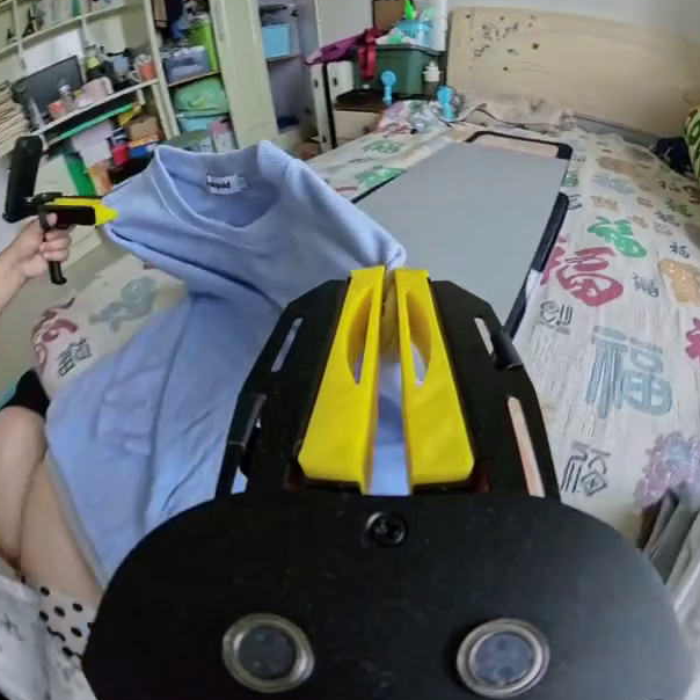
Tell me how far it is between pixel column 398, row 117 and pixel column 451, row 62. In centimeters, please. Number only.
97
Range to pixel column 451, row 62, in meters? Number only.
2.01
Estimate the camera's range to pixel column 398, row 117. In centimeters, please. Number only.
194
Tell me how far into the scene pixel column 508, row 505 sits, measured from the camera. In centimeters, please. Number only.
5
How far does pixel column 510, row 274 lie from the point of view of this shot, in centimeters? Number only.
75
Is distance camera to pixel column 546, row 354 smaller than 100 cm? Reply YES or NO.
YES.
